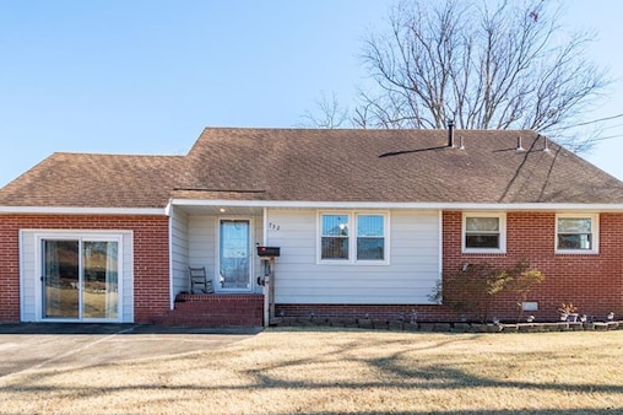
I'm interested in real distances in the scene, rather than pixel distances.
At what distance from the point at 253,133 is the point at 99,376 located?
407 inches

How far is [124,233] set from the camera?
10.6 metres

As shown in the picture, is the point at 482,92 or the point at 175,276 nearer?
the point at 175,276

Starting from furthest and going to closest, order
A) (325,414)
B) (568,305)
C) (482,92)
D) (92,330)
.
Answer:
(482,92) → (568,305) → (92,330) → (325,414)

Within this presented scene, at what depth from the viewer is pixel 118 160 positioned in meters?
13.1

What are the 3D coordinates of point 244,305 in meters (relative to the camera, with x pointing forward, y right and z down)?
(10.96, -1.60, 2.34)

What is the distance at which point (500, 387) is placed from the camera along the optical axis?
5472 millimetres

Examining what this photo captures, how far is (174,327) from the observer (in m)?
10.1

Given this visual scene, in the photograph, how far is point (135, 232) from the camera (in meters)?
10.6

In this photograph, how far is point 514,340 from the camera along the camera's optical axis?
8.69m

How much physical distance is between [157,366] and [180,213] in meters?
5.81

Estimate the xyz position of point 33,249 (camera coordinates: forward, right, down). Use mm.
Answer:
(10520, -6417, 976)

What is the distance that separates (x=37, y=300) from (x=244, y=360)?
6.54 meters

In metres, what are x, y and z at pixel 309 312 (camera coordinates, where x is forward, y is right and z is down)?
(11.24, -0.05, 2.57)

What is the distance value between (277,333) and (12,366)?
4532mm

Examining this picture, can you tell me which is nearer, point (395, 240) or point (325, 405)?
point (325, 405)

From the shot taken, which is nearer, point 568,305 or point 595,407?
point 595,407

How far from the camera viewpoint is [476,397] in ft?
16.8

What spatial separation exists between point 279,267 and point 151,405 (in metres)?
6.51

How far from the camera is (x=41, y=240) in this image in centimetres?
1056

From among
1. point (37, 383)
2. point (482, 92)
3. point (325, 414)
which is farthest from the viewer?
point (482, 92)

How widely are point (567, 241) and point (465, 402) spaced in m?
8.21

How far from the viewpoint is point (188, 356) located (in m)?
7.05
